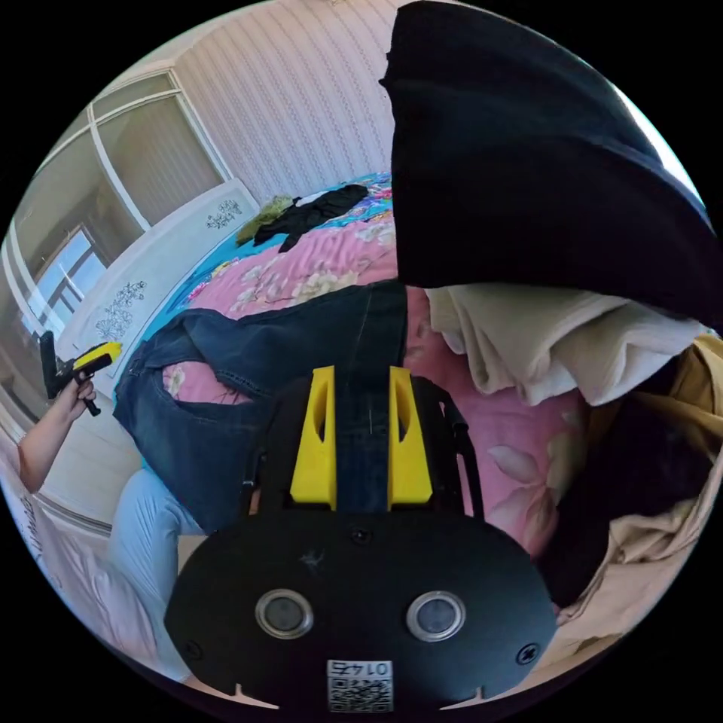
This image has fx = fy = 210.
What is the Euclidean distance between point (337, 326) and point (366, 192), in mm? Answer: Approximately 975 mm
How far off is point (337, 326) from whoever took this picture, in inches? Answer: Approximately 13.6 in
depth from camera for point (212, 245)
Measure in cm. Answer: Approximately 127.0 cm
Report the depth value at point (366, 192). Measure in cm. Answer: Approximately 85.6 cm
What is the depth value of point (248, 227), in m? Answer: Approximately 1.107 m
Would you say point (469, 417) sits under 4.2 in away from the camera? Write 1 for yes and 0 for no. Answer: 0
